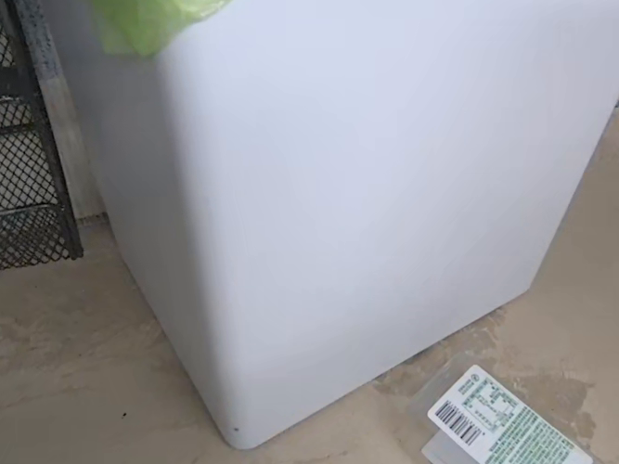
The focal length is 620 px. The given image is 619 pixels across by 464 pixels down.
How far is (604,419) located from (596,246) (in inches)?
6.76

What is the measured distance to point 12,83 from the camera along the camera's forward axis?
45.1 centimetres

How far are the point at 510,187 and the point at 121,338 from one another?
276 mm

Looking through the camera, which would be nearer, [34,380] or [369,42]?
[369,42]

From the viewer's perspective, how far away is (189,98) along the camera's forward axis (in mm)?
223

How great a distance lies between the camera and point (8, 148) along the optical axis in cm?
45.7

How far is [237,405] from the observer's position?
35.9 centimetres

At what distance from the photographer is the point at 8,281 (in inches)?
19.06

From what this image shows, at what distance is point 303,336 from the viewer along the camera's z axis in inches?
13.80

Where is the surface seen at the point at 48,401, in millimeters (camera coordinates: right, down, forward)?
(-156, 101, 417)

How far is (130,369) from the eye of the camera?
1.419 feet

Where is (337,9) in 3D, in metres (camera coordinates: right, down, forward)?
(0.012, -0.071, 0.226)

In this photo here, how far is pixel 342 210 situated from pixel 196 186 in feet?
0.244

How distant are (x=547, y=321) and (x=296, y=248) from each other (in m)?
0.259

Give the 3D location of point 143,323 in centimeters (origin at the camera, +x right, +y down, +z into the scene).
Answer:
(-11.0, 6.2, 46.0)

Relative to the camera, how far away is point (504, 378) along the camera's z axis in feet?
1.402

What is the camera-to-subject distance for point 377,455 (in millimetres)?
388

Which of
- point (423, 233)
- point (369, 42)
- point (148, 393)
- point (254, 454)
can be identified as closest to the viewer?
point (369, 42)

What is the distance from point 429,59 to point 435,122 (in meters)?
0.036

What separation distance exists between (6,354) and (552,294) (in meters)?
0.393

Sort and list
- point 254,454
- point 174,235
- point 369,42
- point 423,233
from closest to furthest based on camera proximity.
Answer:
point 369,42, point 174,235, point 423,233, point 254,454

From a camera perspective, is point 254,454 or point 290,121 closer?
point 290,121

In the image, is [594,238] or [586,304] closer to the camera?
[586,304]
